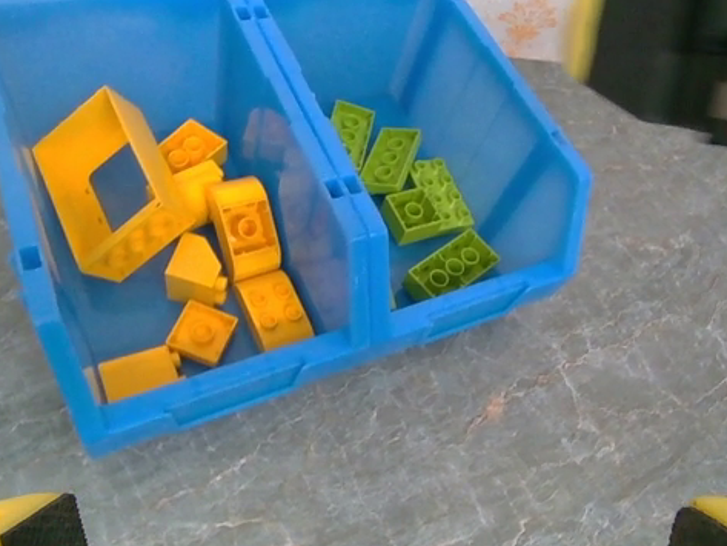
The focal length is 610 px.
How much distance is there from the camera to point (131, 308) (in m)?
0.37

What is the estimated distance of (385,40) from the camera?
18.28 inches

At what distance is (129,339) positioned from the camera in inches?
14.02

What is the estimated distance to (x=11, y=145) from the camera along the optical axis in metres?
0.28

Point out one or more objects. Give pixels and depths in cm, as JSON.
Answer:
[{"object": "bin", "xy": [239, 383], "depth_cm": 30.6}]

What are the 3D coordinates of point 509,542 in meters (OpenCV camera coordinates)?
(0.086, 0.159, 0.348)

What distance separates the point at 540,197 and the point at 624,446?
176mm

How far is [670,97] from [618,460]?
285 mm

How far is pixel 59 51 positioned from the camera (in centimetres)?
35.5

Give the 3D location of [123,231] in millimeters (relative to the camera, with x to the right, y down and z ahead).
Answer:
(-134, -23, 339)

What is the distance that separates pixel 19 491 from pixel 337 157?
238 millimetres

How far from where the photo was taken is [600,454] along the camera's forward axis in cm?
39.1

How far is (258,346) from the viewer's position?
369mm

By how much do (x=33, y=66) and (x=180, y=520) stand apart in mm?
271

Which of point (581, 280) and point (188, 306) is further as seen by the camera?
point (581, 280)

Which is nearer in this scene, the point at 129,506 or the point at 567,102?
the point at 129,506

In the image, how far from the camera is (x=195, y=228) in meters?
0.40

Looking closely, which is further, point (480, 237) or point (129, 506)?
point (480, 237)
